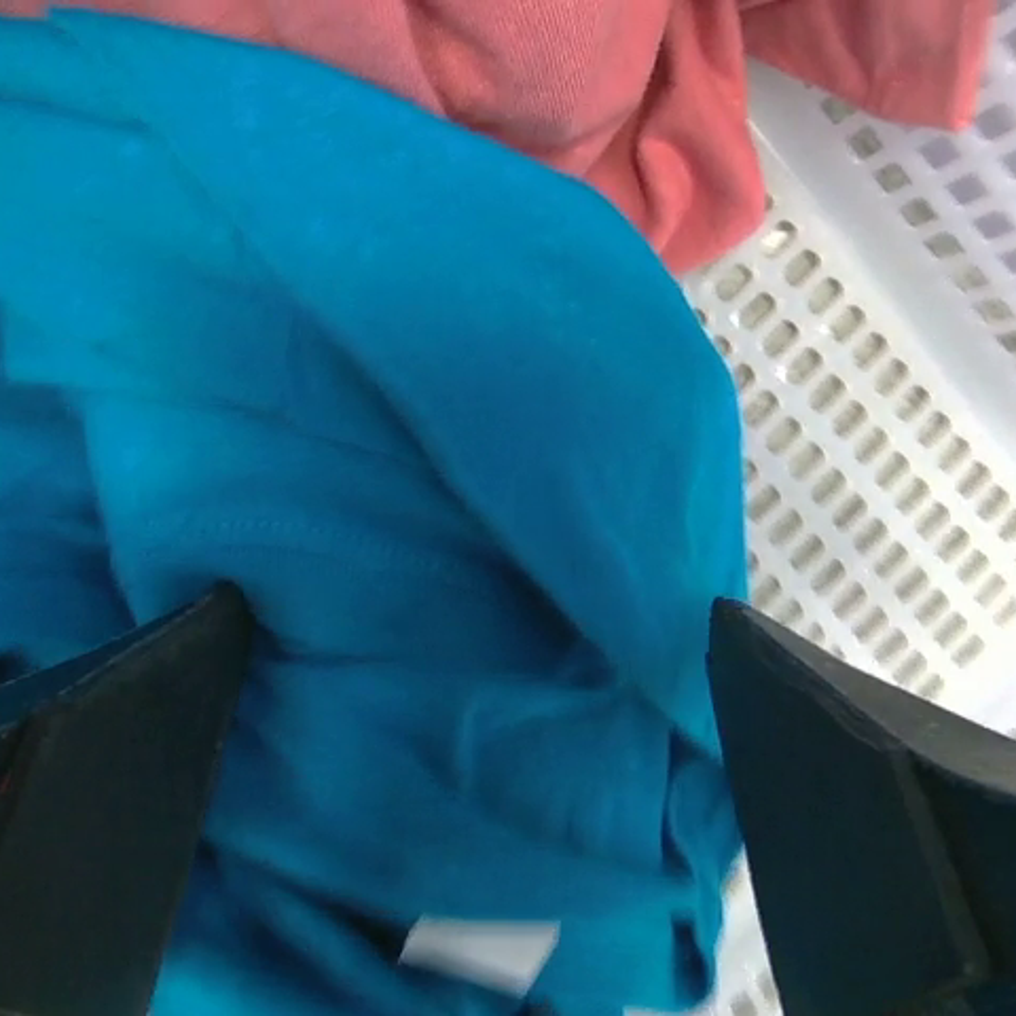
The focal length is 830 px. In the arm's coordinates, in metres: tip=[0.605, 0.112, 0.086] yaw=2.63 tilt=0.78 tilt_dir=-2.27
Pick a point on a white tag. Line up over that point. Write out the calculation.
White tag: pixel (494, 953)
Going straight down, the gripper lands at: (474, 611)
Gap right in the image ≈ 0.002 m
Gap up in the image ≈ -0.054 m
Image right, in the arm's axes = (cos(yaw), sin(yaw)) = (cos(2.63), sin(2.63)) = (-0.872, 0.490)
Image up, in the arm's axes = (-sin(yaw), cos(yaw)) = (-0.490, -0.872)
Move = gap right × image right + gap up × image up = 0.002 × (-0.872, 0.490) + (-0.054) × (-0.490, -0.872) = (0.025, 0.048) m
New position = tip + move = (0.605, 0.112) + (0.025, 0.048) = (0.630, 0.160) m
Distance to move = √(0.025² + 0.048²) = 0.054 m
Lined up to begin with (within 0.02 m)? 0.054 ≥ 0.02, so no
